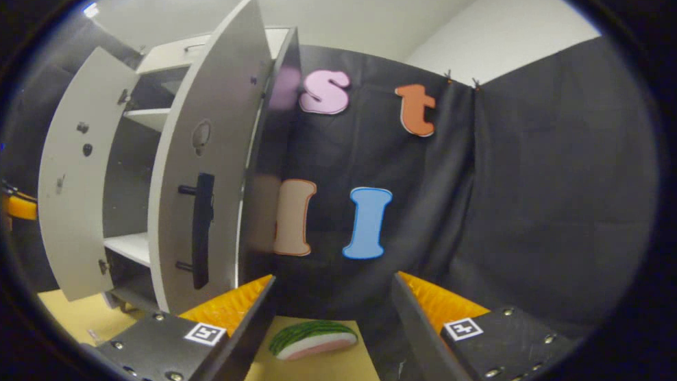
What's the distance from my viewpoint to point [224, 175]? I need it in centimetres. 31.7 centimetres.
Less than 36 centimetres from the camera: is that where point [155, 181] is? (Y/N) Y.
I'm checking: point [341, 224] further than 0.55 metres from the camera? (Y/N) Y.
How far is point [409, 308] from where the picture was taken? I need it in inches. 4.2 inches.
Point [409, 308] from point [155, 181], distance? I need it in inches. 9.5 inches.
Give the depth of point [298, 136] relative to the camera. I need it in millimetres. 773 millimetres.
